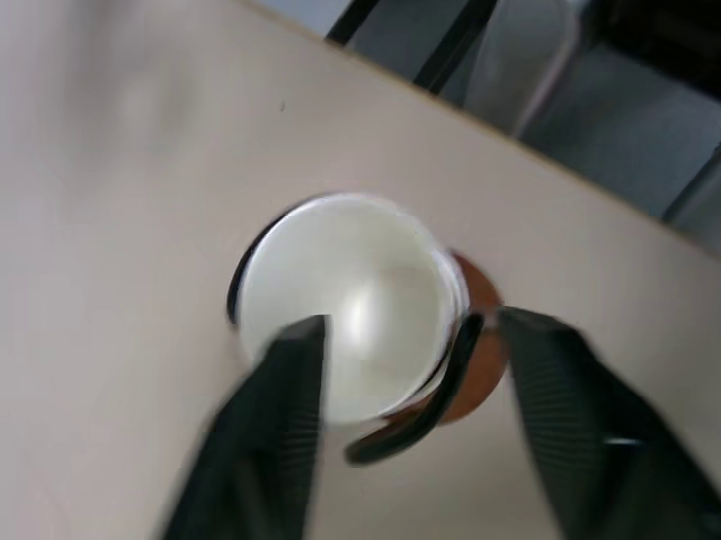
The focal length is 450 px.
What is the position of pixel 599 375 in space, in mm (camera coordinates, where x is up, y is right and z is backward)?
(-17, 39, -72)

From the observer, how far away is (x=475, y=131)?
0.877 ft

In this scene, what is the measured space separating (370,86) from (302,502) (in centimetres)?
26.7

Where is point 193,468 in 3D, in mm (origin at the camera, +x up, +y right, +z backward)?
(-28, -24, -63)

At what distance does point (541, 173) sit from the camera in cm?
25.3

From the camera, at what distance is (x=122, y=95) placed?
336 millimetres

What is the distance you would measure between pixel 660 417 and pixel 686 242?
0.687ft

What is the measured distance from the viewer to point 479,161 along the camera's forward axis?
26.4cm

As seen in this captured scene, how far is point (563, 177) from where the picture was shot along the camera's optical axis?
9.82 inches

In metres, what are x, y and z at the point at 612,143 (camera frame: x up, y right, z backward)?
(0.249, 0.487, -0.852)

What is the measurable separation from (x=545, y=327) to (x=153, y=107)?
1.098 ft

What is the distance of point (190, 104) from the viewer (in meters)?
0.317

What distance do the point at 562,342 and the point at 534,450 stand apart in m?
0.022

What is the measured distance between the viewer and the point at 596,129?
0.855 meters

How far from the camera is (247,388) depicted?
0.240 ft

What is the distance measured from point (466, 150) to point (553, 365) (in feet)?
0.706

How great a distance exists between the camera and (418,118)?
27.7 cm
